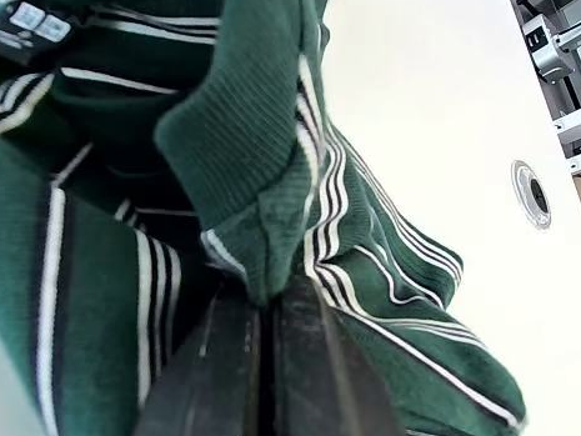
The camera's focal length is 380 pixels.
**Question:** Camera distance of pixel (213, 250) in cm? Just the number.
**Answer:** 7.7

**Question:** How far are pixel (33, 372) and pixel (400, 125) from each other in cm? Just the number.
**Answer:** 20.3

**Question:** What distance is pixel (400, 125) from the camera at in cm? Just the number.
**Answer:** 21.7

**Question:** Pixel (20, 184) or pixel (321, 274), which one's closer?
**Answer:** pixel (20, 184)

